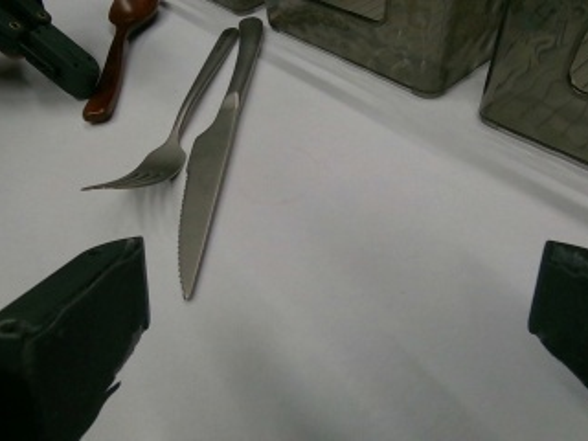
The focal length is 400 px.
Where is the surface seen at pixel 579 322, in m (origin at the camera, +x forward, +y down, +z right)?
(0.073, 0.019, 0.053)

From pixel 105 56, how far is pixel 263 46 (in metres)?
0.122

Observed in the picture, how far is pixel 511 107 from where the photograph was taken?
0.181 meters

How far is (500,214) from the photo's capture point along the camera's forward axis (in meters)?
0.158

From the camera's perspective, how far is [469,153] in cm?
18.2

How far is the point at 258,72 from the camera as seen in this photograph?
252mm

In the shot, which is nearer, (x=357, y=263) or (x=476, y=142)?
(x=357, y=263)

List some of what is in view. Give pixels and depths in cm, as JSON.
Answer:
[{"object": "knife", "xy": [208, 166], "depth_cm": 19.8}]

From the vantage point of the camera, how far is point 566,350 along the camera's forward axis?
0.252 ft

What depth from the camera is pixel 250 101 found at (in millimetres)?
233

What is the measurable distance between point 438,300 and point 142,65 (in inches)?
9.90

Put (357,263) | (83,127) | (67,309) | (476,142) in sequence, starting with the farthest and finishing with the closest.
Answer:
(83,127)
(476,142)
(357,263)
(67,309)

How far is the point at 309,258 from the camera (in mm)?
158

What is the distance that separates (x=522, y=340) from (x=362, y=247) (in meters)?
0.062

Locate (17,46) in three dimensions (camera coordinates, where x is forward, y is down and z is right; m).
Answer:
(0.236, -0.103, -0.164)

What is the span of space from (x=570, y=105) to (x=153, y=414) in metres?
0.194

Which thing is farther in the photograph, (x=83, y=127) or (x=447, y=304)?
(x=83, y=127)

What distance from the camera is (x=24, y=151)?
232mm
